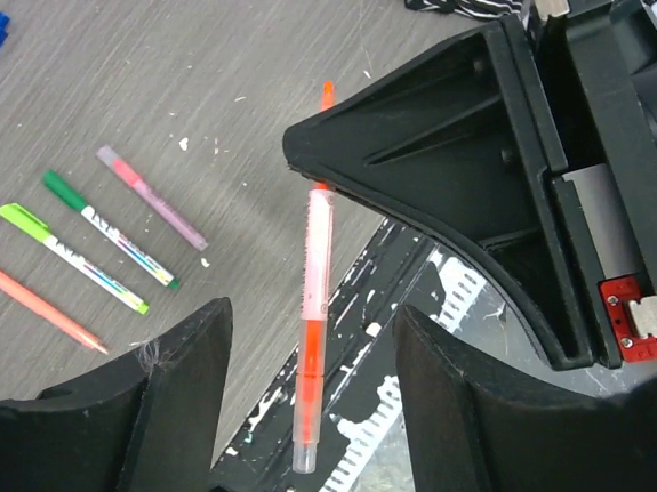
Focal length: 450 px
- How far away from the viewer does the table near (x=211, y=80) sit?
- approx. 15.6 in
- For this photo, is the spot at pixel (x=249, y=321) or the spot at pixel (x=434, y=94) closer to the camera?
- the spot at pixel (x=434, y=94)
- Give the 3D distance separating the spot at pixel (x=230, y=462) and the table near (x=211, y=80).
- approx. 13.8 in
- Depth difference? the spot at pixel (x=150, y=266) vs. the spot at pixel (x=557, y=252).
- approx. 10.3 in
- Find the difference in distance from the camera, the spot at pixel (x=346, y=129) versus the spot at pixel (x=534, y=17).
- approx. 1.6 in
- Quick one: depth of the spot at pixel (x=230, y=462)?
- approx. 16.2 in
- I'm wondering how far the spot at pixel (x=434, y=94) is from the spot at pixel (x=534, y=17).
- approx. 1.5 in
